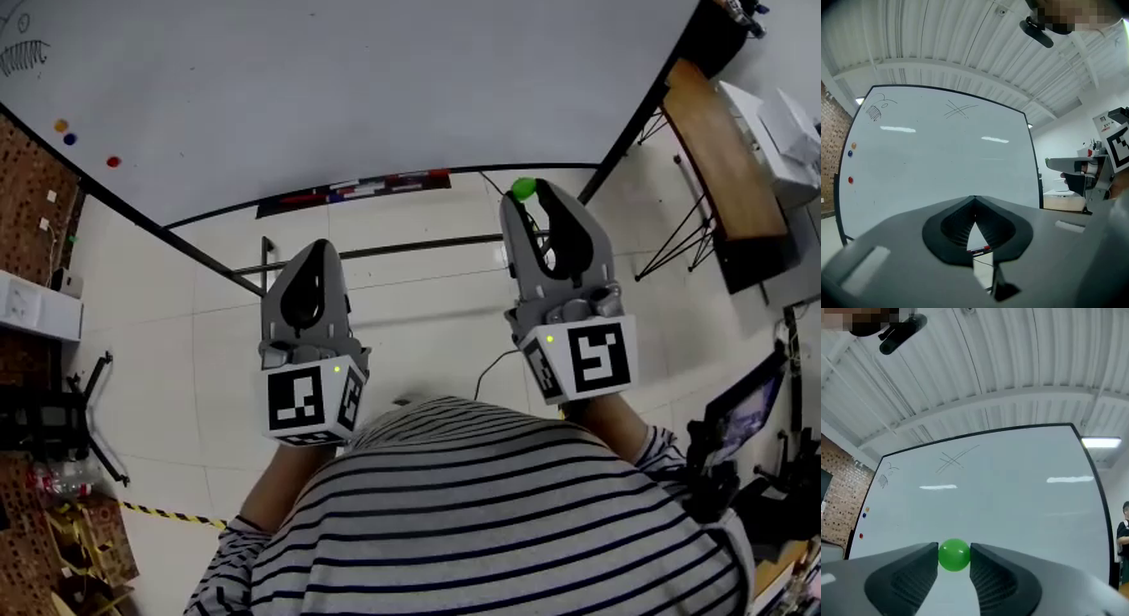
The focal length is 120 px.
Going straight from the spot at (907, 380) to the round green magnet located at (954, 555) covers 202.0 cm.
Going straight from the whiteboard located at (1003, 493) to the spot at (873, 502) covers 70.3 cm.
Going straight from the spot at (1039, 408) to the spot at (1018, 499) covers 200.3 cm.
Going straight from the spot at (998, 559) to the spot at (960, 437) covers 61.3 cm.
Depth-wise, of the round green magnet located at (954, 555) and the spot at (1018, 499), the nearer is the round green magnet located at (954, 555).
For the whiteboard located at (1003, 493) versus the spot at (998, 559), the deeper object is the whiteboard located at (1003, 493).
From the camera, the spot at (960, 437) is more distant than the spot at (991, 490) by 21.8 cm.
